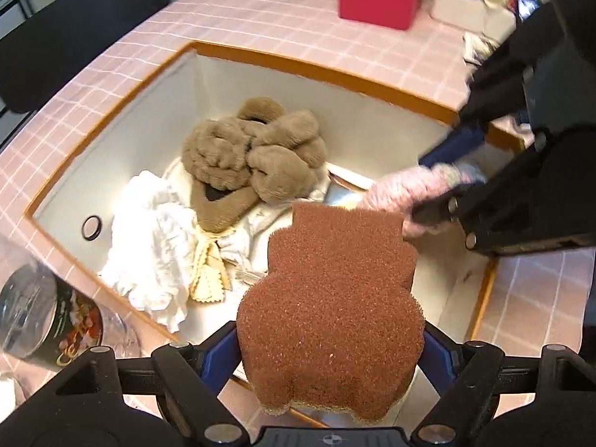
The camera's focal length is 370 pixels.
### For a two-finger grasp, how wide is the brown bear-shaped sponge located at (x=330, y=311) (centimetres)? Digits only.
6.9

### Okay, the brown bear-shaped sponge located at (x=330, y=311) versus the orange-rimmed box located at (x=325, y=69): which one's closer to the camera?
brown bear-shaped sponge

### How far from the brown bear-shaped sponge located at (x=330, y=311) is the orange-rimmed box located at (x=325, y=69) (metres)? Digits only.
0.196

